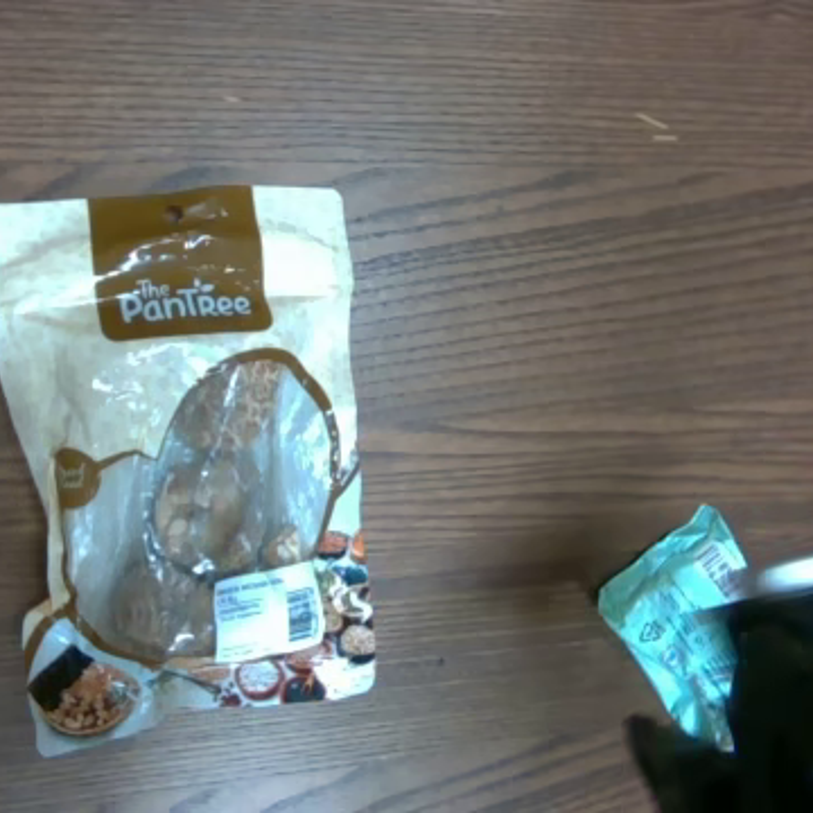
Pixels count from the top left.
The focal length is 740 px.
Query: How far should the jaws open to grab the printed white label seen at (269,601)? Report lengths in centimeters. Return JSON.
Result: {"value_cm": 4.6}
